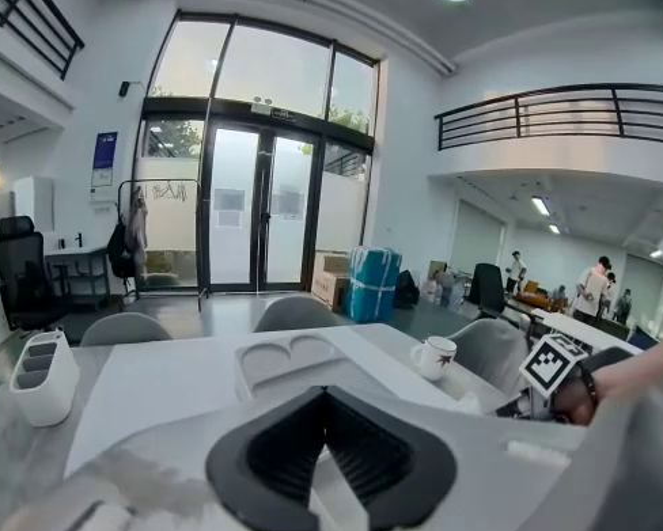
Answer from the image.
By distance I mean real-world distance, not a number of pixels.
The vector from pixel 182,333 to pixel 495,276 has a length of 2.8 m.
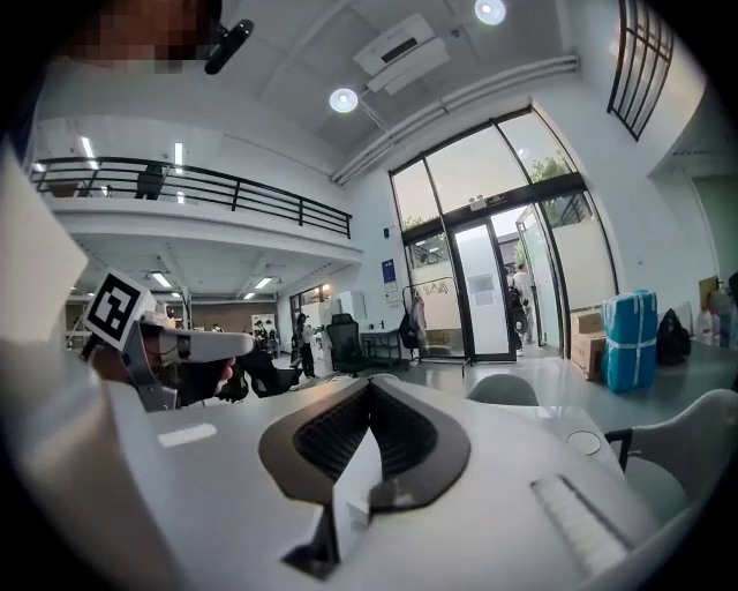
The vector from pixel 328,260 to pixel 263,236 has a length of 1.3 m.
